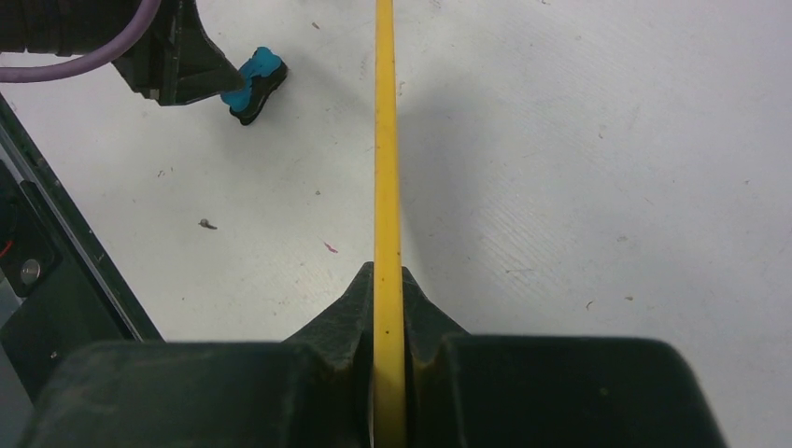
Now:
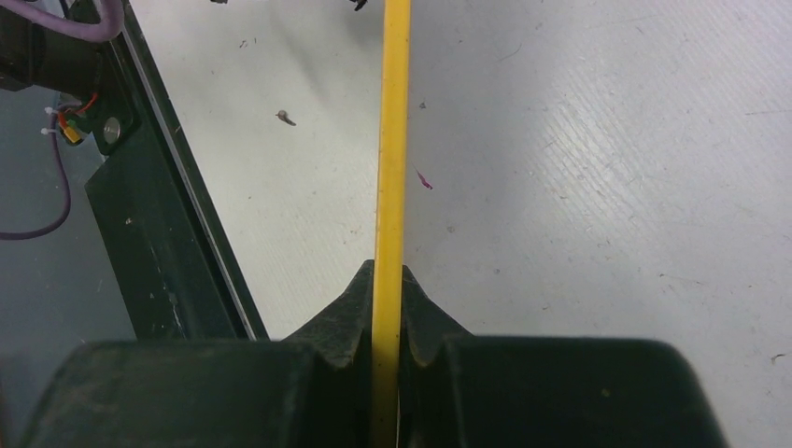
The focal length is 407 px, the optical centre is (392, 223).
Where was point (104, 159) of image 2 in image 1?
[21, 301]
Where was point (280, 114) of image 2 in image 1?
[202, 222]
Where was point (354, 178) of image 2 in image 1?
[274, 259]
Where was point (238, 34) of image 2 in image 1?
[155, 166]
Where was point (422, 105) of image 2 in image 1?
[318, 192]
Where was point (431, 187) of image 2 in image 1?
[336, 251]
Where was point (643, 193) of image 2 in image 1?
[481, 219]
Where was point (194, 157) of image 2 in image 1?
[123, 276]
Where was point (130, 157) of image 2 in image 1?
[52, 292]
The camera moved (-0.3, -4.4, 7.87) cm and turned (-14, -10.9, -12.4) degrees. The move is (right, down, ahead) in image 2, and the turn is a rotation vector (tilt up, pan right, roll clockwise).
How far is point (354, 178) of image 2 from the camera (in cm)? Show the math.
Same point in image 1: (274, 259)
Lens distortion: small
Corrected for the turn = (274, 259) rotated by (14, 10.9, 12.4) degrees = (359, 142)
Shift in y = 142 − 178 = -36 px
Pixels from centre = 142 − 223 = -81 px
Depth = (focal length × move down − pixels from centre × move ahead) ÷ shift = (407 × (-4.4) − (-81) × 7.87) ÷ (-36) = (-1790.8 − (-637.47)) ÷ (-36) = -1153.33 ÷ (-36) = 32.0 cm
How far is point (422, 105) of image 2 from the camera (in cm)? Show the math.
Same point in image 1: (318, 192)
Lens distortion: small
Corrected for the turn = (318, 192) rotated by (14, 10.9, 12.4) degrees = (414, 82)
Shift in y = 82 − 105 = -23 px
Pixels from centre = 82 − 223 = -141 px
Depth = (focal length × move down − pixels from centre × move ahead) ÷ shift = (407 × (-4.4) − (-141) × 7.87) ÷ (-23) = (-1790.8 − (-1109.67)) ÷ (-23) = -681.13 ÷ (-23) = 29.6 cm
